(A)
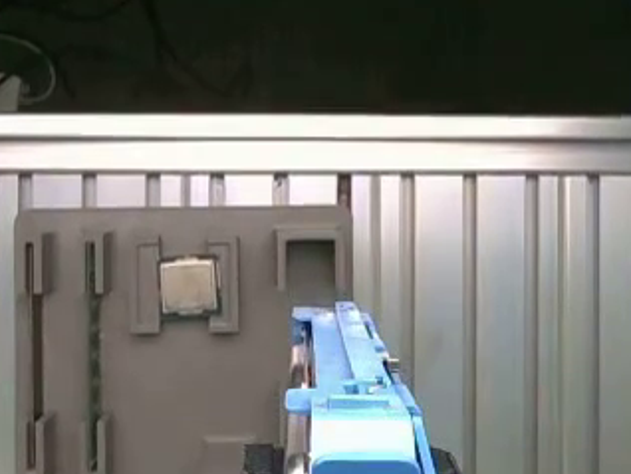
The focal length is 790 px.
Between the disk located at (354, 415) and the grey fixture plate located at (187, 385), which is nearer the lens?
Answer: disk
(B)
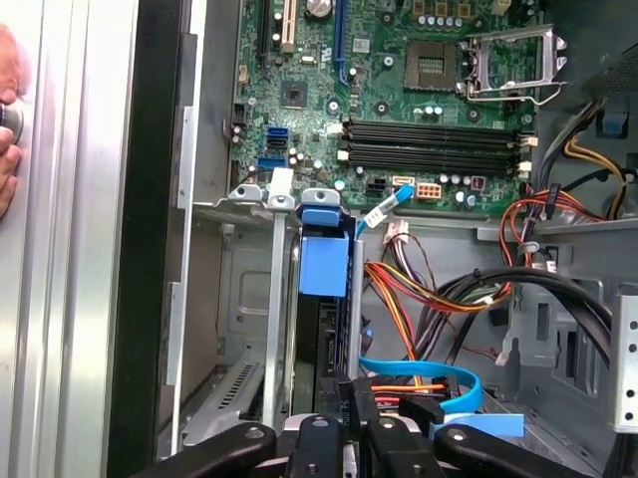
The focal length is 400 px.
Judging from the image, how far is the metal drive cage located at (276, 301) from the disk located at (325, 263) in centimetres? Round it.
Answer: 3
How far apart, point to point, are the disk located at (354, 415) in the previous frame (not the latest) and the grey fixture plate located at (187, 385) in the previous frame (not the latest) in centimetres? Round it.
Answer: 36
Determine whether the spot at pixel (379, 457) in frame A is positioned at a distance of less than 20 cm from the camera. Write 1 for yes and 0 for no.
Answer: 1
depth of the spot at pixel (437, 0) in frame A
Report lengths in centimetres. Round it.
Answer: 131
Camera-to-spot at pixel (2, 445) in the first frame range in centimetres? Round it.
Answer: 49
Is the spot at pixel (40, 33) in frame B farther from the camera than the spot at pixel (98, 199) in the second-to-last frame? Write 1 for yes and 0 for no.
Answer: 0
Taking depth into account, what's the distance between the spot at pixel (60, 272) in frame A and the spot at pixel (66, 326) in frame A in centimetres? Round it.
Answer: 3
